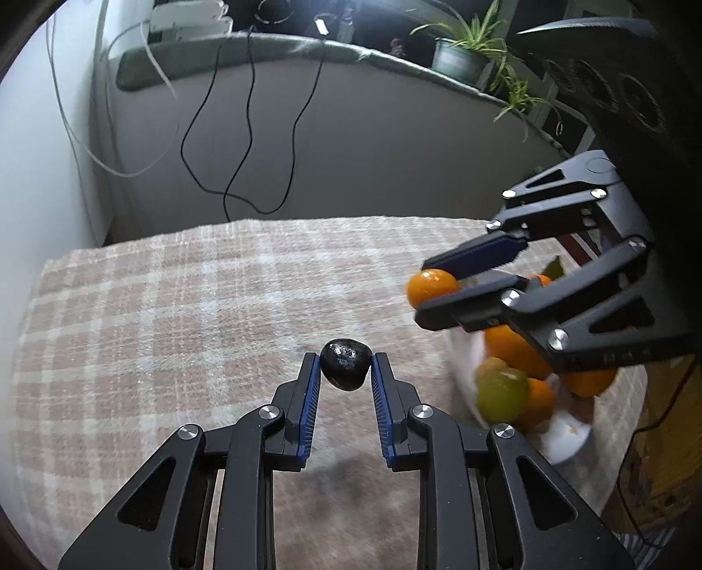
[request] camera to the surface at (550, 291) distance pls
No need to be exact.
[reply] 8 cm
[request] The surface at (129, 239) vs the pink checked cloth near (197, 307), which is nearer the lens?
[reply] The pink checked cloth near (197, 307)
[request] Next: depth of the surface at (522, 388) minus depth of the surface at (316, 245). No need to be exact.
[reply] -12 cm
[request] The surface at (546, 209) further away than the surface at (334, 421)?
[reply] No
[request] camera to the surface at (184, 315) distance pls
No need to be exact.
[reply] 16 cm
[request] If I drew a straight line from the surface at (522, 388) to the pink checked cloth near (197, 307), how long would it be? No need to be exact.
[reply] 21 cm
